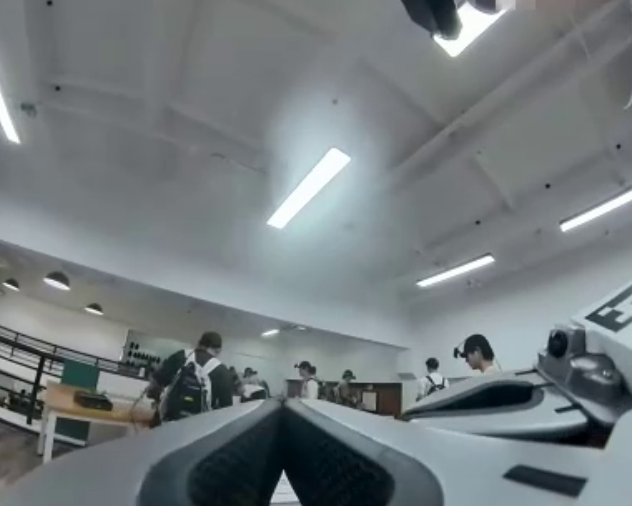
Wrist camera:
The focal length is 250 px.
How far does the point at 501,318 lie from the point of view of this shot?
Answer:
About 4.27 m.
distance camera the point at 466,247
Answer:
About 4.15 m.
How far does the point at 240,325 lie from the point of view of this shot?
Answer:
About 6.19 m.
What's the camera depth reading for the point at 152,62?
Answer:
About 1.98 m.
